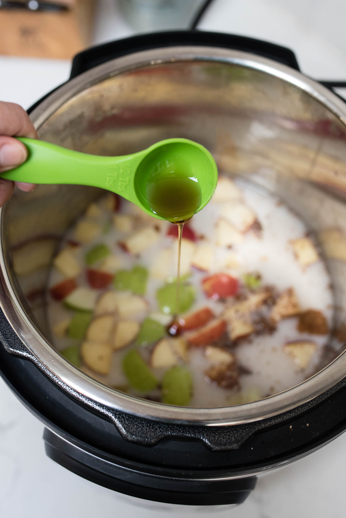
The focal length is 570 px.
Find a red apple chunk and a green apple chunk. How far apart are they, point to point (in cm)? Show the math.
Red apple chunk: at (207, 333), depth ≈ 40.3 cm
Green apple chunk: at (177, 386), depth ≈ 38.5 cm
Difference across the image ≈ 4.0 cm
Depth difference = 40.3 − 38.5 = 1.8 cm
Distance = √(difference across the image² + depth difference²) = √(4.0² + 1.8²) = 4.4 cm
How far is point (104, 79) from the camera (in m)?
0.360
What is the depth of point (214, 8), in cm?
50.1
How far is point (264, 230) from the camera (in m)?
0.444
